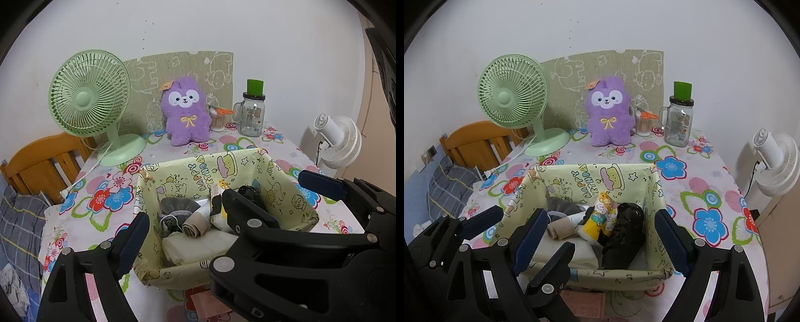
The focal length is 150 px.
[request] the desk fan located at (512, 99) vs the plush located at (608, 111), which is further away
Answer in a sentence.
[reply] Of the desk fan located at (512, 99) and the plush located at (608, 111), the one with the larger depth is the plush.
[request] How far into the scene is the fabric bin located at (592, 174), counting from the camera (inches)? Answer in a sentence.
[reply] The distance from the camera to the fabric bin located at (592, 174) comes out to 8.8in.
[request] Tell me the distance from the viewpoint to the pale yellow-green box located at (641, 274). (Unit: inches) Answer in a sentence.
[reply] From the viewpoint of this photo, the pale yellow-green box located at (641, 274) is 3.9in away.
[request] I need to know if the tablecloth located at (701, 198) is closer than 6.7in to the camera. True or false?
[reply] False.
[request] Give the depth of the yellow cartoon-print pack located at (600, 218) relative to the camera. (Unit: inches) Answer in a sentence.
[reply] The yellow cartoon-print pack located at (600, 218) is at a depth of 7.7in.
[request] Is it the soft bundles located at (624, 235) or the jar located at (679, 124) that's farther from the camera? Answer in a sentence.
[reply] Depth comparison of the soft bundles located at (624, 235) and the jar located at (679, 124): the farther is the jar.
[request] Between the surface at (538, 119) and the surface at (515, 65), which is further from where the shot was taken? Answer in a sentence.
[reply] Depth comparison of the surface at (515, 65) and the surface at (538, 119): the farther is the surface at (538, 119).
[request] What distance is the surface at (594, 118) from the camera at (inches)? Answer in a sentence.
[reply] In camera coordinates, the surface at (594, 118) has a depth of 16.5in.
